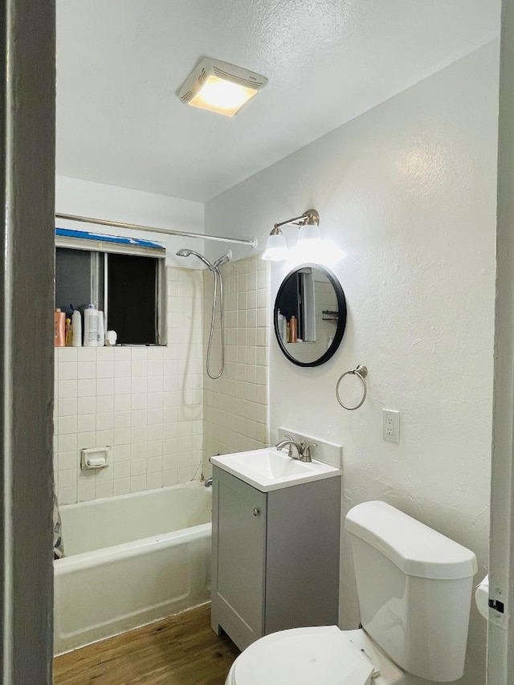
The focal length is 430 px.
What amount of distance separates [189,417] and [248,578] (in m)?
1.48

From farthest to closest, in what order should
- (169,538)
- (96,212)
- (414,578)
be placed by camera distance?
(96,212)
(169,538)
(414,578)

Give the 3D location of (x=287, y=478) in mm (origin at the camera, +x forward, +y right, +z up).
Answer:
(1854, 129, -582)

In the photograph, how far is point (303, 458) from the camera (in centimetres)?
216

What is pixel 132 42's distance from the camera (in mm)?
1467

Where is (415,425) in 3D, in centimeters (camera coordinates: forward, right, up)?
(168, 62, -32)

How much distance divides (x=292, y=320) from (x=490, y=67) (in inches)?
51.7

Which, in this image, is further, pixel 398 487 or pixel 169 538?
pixel 169 538

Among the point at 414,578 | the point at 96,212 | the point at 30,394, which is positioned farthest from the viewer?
the point at 96,212

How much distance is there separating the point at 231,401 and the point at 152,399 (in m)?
0.60

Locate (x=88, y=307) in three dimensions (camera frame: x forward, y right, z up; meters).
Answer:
(2.86, -1.11, 0.23)

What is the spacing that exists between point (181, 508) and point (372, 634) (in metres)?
1.82

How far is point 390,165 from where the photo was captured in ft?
5.83

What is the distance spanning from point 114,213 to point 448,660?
113 inches

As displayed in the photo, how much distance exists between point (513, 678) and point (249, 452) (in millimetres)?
1759

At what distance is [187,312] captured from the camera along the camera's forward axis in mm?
3201

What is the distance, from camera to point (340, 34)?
1428mm

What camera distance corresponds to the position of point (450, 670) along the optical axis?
132 cm

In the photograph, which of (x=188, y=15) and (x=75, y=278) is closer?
(x=188, y=15)

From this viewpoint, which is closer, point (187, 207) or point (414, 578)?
point (414, 578)

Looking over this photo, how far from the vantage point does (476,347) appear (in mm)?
1481

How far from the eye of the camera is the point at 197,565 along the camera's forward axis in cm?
242

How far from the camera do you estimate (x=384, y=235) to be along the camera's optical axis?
1.81 m
